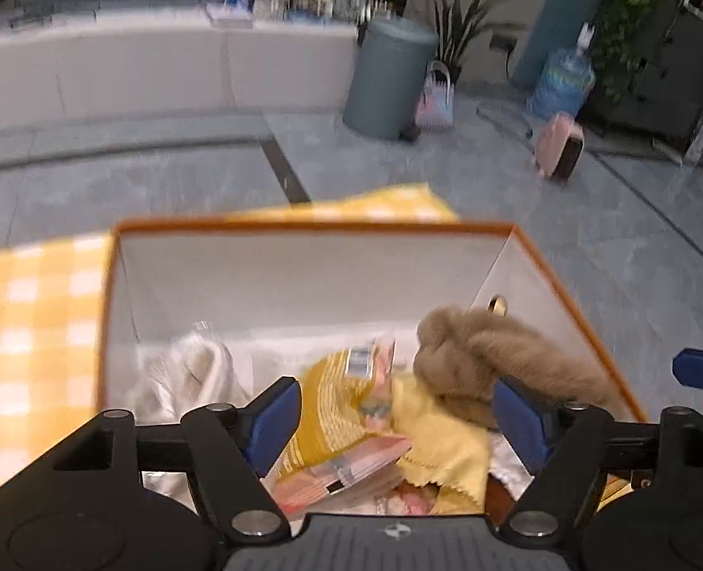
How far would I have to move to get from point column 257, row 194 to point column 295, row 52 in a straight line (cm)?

Around 60.6cm.

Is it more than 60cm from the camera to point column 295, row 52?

Yes.

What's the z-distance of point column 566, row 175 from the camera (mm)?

Around 1598mm.

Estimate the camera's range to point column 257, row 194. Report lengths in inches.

Around 48.6in.

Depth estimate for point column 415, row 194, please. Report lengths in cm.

Around 59.3cm.

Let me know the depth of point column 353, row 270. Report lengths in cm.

Around 33.6cm.

